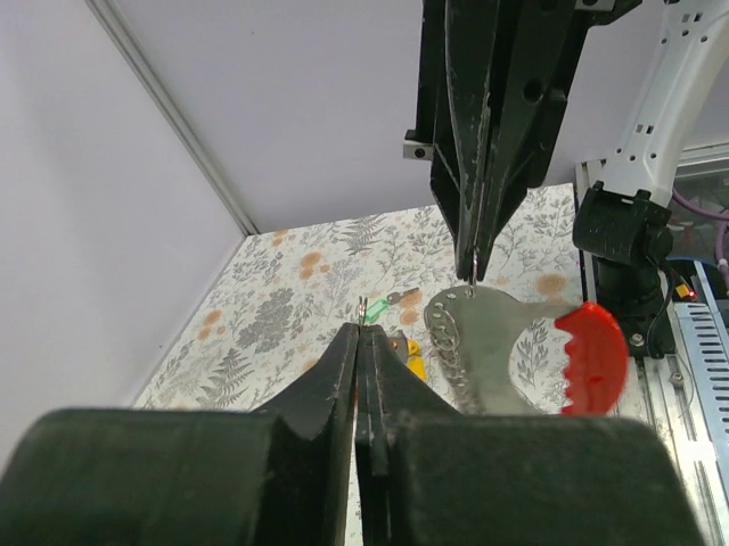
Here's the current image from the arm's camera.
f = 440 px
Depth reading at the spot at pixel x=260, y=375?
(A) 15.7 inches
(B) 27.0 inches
B
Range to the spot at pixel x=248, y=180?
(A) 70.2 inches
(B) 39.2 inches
B
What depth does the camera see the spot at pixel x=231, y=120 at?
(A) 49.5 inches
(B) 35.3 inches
B
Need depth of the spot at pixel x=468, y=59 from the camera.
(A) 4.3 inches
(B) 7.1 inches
B
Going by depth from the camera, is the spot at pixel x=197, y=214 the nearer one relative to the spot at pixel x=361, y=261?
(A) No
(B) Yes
A
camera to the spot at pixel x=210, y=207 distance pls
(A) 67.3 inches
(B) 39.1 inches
B
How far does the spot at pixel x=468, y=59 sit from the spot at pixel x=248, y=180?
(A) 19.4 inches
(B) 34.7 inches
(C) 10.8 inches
B
